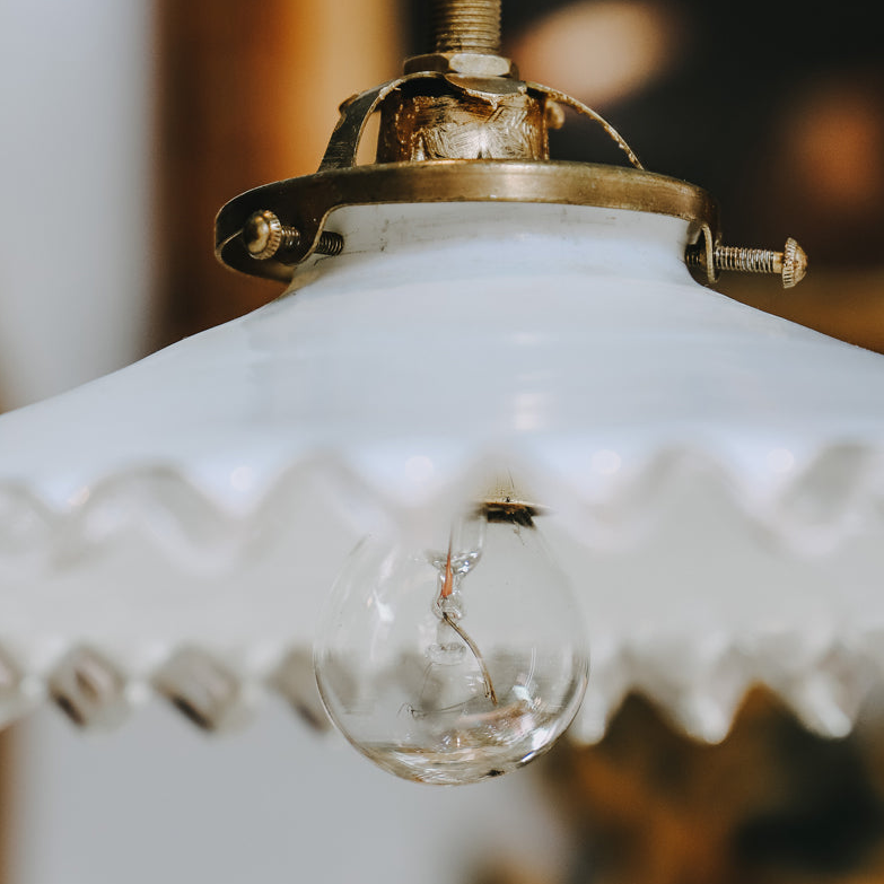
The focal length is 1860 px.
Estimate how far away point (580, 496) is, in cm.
20.5
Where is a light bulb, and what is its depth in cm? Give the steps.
Location: (454, 649)
Edges: (352, 745), (550, 556)
Apparent size = √((550 − 352)² + (745 − 556)²) = 274 px
Physical size ≈ 4.7 cm
Depth = focal length × physical size / apparent size = 1860 × 4.7 / 274 = 31.9 cm
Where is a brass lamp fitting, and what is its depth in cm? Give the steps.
Location: (465, 157)
Edges: (233, 199), (804, 254)
Apparent size = √((804 − 233)² + (254 − 199)²) = 574 px
Physical size ≈ 8.8 cm
Depth = focal length × physical size / apparent size = 1860 × 8.8 / 574 = 28.5 cm
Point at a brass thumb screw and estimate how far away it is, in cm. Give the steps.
Location: (753, 260)
Edges: (685, 254), (806, 265)
Apparent size = √((806 − 685)² + (265 − 254)²) = 121 px
Physical size ≈ 1.9 cm
Depth = focal length × physical size / apparent size = 1860 × 1.9 / 121 = 29.2 cm
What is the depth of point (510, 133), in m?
0.29
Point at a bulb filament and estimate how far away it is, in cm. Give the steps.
Location: (457, 627)
Edges: (447, 544), (493, 706)
Apparent size = √((493 − 447)² + (706 − 544)²) = 168 px
Physical size ≈ 3.0 cm
Depth = focal length × physical size / apparent size = 1860 × 3.0 / 168 = 33.2 cm
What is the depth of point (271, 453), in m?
0.21
